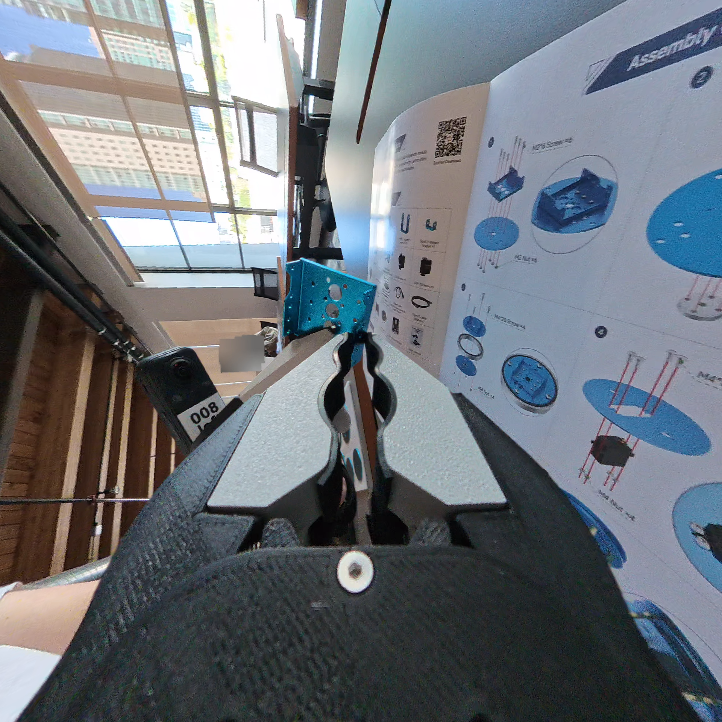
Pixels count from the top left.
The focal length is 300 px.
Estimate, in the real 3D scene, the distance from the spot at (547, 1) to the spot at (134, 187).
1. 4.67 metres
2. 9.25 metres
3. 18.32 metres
1
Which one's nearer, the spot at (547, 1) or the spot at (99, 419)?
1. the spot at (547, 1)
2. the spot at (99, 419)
1
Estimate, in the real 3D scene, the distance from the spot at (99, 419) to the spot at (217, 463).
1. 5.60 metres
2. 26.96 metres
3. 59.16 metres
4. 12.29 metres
1
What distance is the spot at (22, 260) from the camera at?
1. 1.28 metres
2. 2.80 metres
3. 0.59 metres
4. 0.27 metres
2
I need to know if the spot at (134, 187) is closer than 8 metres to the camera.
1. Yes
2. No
1
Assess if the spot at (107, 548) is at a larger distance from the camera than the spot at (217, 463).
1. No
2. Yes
2
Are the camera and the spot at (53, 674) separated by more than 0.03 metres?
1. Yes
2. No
1
